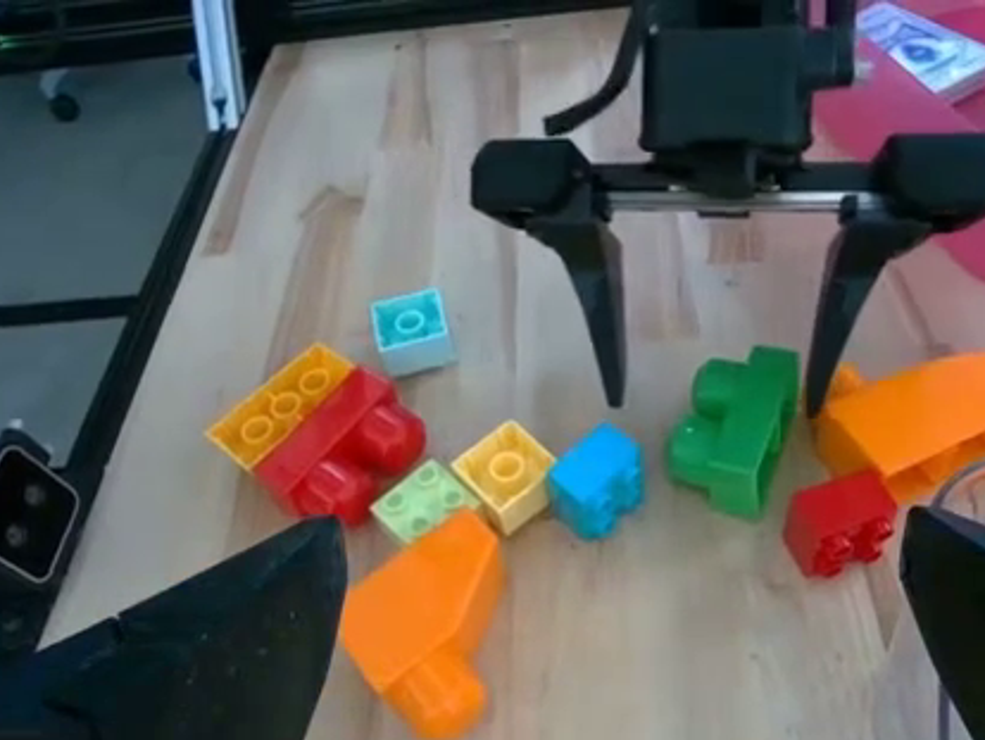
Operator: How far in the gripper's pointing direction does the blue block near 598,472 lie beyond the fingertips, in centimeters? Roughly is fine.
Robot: Roughly 17 cm ahead of the tips.
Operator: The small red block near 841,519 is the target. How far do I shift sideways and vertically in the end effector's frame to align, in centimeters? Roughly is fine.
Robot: The gripper should go 8 cm right and 7 cm down.
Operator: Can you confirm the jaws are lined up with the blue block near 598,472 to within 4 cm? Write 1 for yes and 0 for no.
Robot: 0
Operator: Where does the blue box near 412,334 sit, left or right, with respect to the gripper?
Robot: left
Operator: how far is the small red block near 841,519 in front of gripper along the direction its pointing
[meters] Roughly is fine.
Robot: Still 0.14 m.
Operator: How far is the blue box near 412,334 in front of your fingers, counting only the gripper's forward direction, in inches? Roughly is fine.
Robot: 10 in ahead.
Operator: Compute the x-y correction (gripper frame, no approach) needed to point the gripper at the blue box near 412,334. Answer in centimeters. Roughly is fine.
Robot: The sideways and vertical offset from the gripper's axis to the blue box near 412,334 is 8 cm left and 3 cm down.
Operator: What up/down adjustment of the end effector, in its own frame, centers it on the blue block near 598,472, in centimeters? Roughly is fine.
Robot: The gripper's vertical error to the blue block near 598,472, expressed in its own frame, is 6 cm down.
